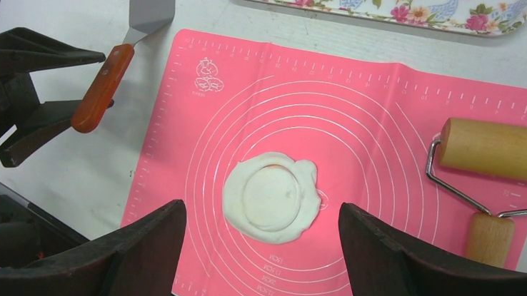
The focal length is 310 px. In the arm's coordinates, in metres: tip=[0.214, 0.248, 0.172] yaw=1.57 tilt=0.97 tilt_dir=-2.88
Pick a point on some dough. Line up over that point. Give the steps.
Dough: at (270, 201)
Going straight down, the gripper lands at: (323, 197)
Error right in the picture ≈ -0.053 m
Error up in the picture ≈ -0.005 m
Picture right, in the arm's axes = (cos(yaw), sin(yaw)) = (cos(1.57), sin(1.57)) = (0.001, 1.000)
Picture up, in the arm's axes = (-sin(yaw), cos(yaw)) = (-1.000, 0.001)
Move = error right · picture right + error up · picture up = -0.053 · (0.001, 1.000) + (-0.005) · (-1.000, 0.001) = (0.005, -0.053) m
Target = tip + move = (0.214, 0.248) + (0.005, -0.053) = (0.219, 0.195) m
Length of the move = √(0.005² + (-0.053)²) = 0.053 m
Lined up already (within 0.02 m)? 0.053 ≥ 0.02, so no
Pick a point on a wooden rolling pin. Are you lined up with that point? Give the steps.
Wooden rolling pin: at (516, 152)
Going straight down, the gripper lands at: (323, 197)
Error right in the picture ≈ 0.147 m
Error up in the picture ≈ 0.035 m
Picture right, in the arm's axes = (cos(yaw), sin(yaw)) = (cos(1.57), sin(1.57)) = (0.001, 1.000)
Picture up, in the arm's axes = (-sin(yaw), cos(yaw)) = (-1.000, 0.001)
Move = error right · picture right + error up · picture up = 0.147 · (0.001, 1.000) + 0.035 · (-1.000, 0.001) = (-0.035, 0.147) m
Target = tip + move = (0.214, 0.248) + (-0.035, 0.147) = (0.179, 0.395) m
Length of the move = √((-0.035)² + 0.147²) = 0.151 m
Lined up (within 0.02 m)? 0.151 ≥ 0.02, so no
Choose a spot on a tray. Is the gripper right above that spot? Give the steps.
Tray: at (489, 18)
Going straight down, the gripper lands at: (323, 197)
Error right in the picture ≈ 0.144 m
Error up in the picture ≈ 0.154 m
Picture right, in the arm's axes = (cos(yaw), sin(yaw)) = (cos(1.57), sin(1.57)) = (0.001, 1.000)
Picture up, in the arm's axes = (-sin(yaw), cos(yaw)) = (-1.000, 0.001)
Move = error right · picture right + error up · picture up = 0.144 · (0.001, 1.000) + 0.154 · (-1.000, 0.001) = (-0.154, 0.144) m
Target = tip + move = (0.214, 0.248) + (-0.154, 0.144) = (0.060, 0.392) m
Length of the move = √((-0.154)² + 0.144²) = 0.211 m
Lined up (within 0.02 m)? 0.211 ≥ 0.02, so no
